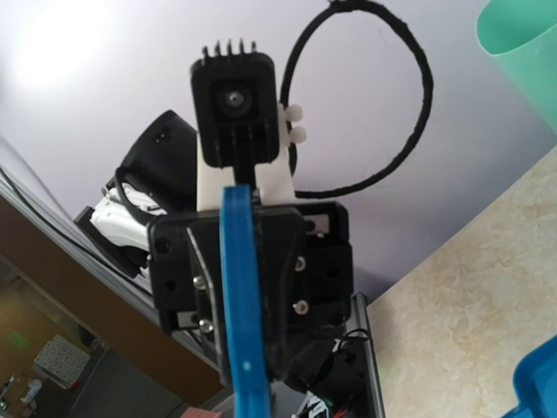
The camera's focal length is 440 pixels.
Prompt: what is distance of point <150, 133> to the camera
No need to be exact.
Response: about 11 in

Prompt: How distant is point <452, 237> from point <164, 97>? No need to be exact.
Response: about 20 in

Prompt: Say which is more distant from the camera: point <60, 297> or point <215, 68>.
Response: point <60, 297>

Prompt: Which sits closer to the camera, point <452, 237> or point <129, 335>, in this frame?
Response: point <452, 237>

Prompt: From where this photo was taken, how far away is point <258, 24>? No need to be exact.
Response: about 24 in

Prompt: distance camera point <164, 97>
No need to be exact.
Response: about 26 in

